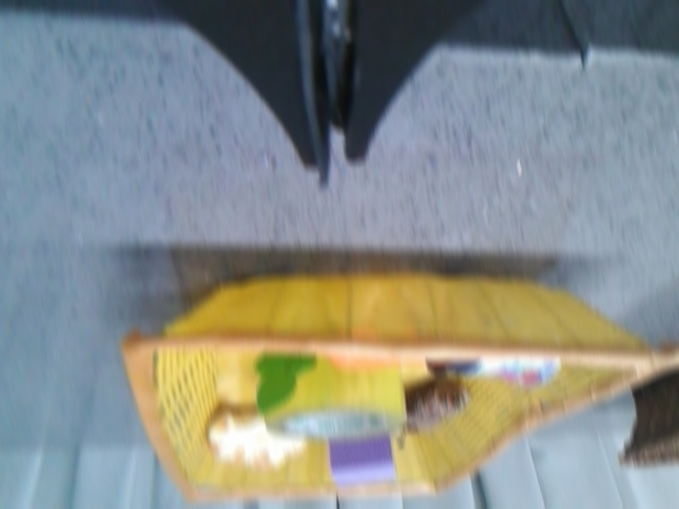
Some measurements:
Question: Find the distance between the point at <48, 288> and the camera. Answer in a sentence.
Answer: The distance between the camera and the point at <48, 288> comes out to 31.6 centimeters.

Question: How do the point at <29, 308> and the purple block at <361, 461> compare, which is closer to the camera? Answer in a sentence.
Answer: Of the point at <29, 308> and the purple block at <361, 461>, the lower depth value goes to the point at <29, 308>.

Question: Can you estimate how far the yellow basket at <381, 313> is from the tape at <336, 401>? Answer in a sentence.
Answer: The direct distance between the tape at <336, 401> and the yellow basket at <381, 313> works out to 11.5 centimeters.

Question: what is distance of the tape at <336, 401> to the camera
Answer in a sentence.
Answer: From the viewpoint of this photo, the tape at <336, 401> is 36.4 centimeters away.

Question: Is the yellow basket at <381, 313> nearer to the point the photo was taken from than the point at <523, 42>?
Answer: No.

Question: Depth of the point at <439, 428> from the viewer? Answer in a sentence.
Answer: Measured from the camera, the point at <439, 428> is 54.7 centimeters away.

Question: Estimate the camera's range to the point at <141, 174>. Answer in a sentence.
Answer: The point at <141, 174> appears at a camera distance of 23.2 centimeters.

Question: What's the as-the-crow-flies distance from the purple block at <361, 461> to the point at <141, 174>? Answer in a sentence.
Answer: The vector from the purple block at <361, 461> to the point at <141, 174> has a length of 35.7 centimeters.

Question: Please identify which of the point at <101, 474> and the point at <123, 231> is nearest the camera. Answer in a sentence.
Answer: Comparing the point at <101, 474> and the point at <123, 231>, the smaller distance from the camera belongs to the point at <123, 231>.

